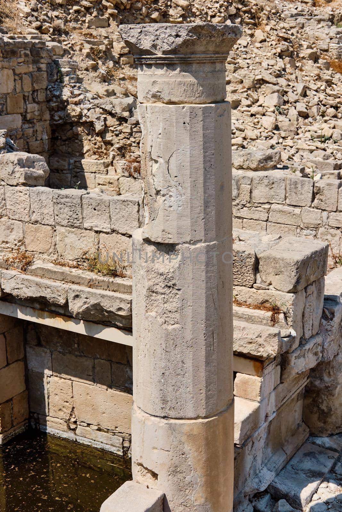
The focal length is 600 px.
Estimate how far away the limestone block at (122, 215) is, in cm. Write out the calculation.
Endpoints: (124, 196), (124, 234)
Real size ≈ 36.5 cm
Size in the image = 234 - 196 = 38 px
Depth = focal length · real size / size in the image = 600 · 36.5 / 38 = 576.3 cm
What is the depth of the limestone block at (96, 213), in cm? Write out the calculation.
Endpoints: (96, 194), (96, 231)
Real size ≈ 36.1 cm
Size in the image = 231 - 194 = 37 px
Depth = focal length · real size / size in the image = 600 · 36.1 / 37 = 585.4 cm
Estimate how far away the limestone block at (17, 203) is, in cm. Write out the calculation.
Endpoints: (18, 186), (18, 220)
Real size ≈ 36.0 cm
Size in the image = 220 - 186 = 34 px
Depth = focal length · real size / size in the image = 600 · 36.0 / 34 = 635.3 cm
